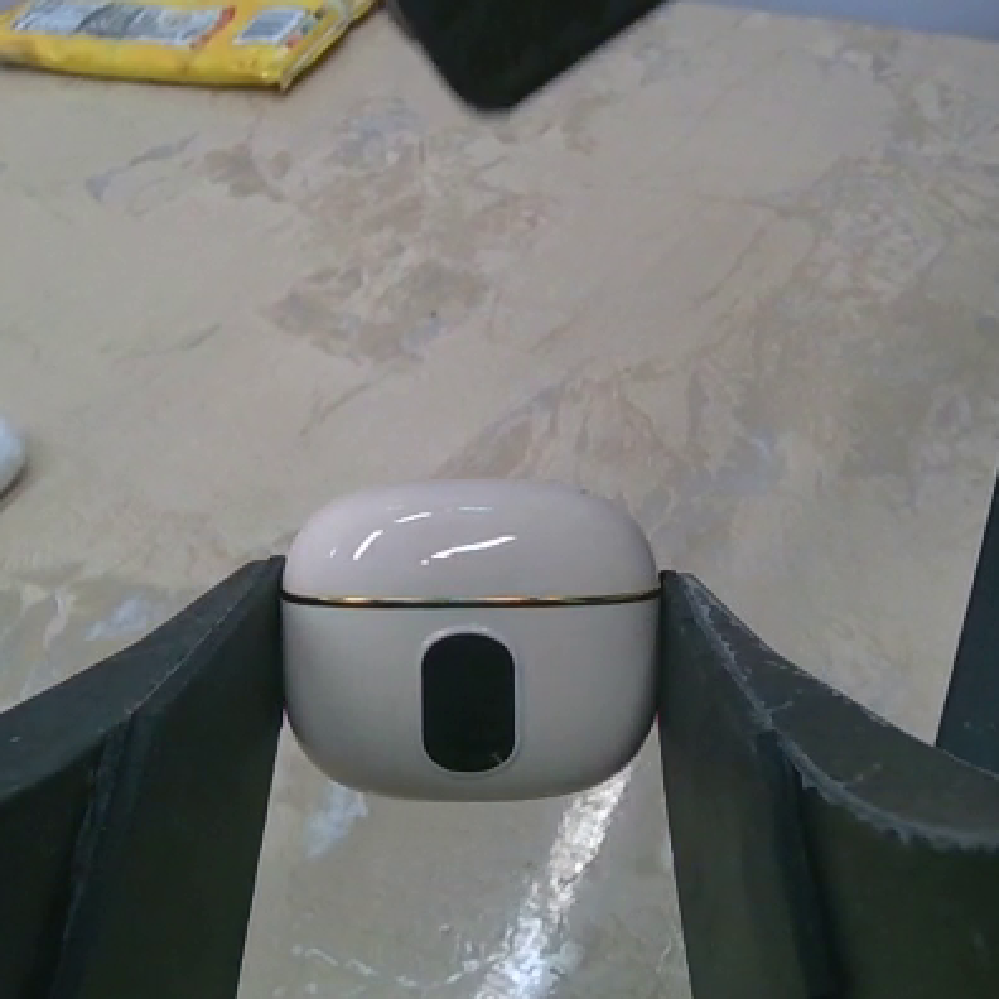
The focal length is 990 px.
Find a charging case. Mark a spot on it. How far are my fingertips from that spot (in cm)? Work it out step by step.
Where the fingertips would meet: pixel (471, 609), depth ≈ 14.8 cm
Charging case: pixel (467, 621), depth ≈ 12.8 cm
Ahead = object depth − fingertip depth = 12.8 − 14.8 = -2.0 cm
Right of the fingertips ≈ 0.1 cm
Down from the fingertips ≈ -0.2 cm
Total distance = √(ahead² + right² + down²) = √((-2.0)² + 0.1² + (-0.2)²) = 2.0 cm
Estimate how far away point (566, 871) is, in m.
0.25
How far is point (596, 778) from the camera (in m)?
0.13
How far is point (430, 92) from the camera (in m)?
0.57
